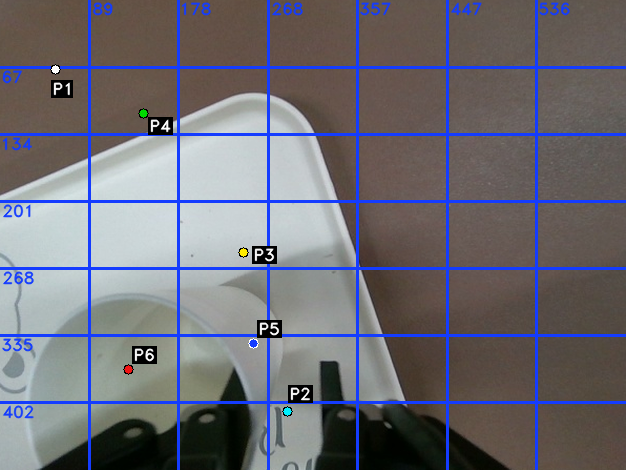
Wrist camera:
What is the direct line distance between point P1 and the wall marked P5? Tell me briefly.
Estimated: 7.6 inches.
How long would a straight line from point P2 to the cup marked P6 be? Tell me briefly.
Roughly 3.1 inches in a straight line.
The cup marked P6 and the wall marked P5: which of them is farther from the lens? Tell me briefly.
The cup is further away.
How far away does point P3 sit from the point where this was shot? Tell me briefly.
Looks like 8.0 inches.
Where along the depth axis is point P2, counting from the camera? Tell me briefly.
About 8.0 inches from the camera.
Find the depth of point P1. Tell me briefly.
Its depth is about 8.7 inches.
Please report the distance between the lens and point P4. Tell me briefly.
Estimated at 8.4 inches.
